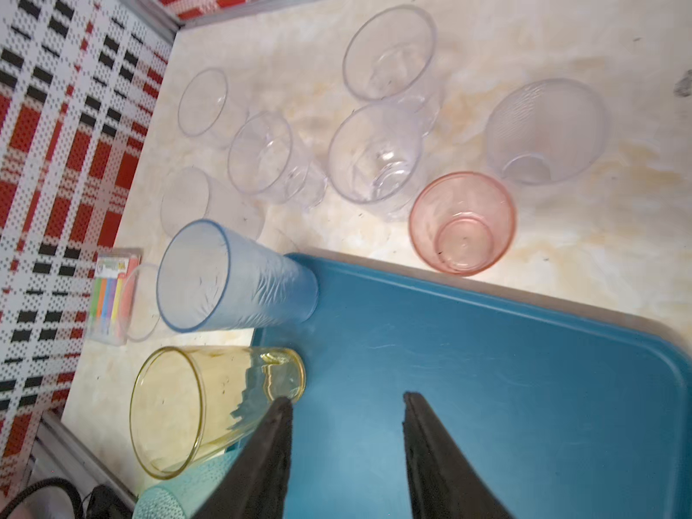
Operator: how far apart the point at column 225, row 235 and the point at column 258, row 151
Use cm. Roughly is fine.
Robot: That's roughly 16 centimetres.
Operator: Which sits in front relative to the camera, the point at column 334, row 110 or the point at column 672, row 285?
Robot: The point at column 672, row 285 is the nearer one.
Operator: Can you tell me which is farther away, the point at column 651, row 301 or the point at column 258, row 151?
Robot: Farther: the point at column 258, row 151
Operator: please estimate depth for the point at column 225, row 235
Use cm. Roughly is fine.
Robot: I'd estimate 22 centimetres.
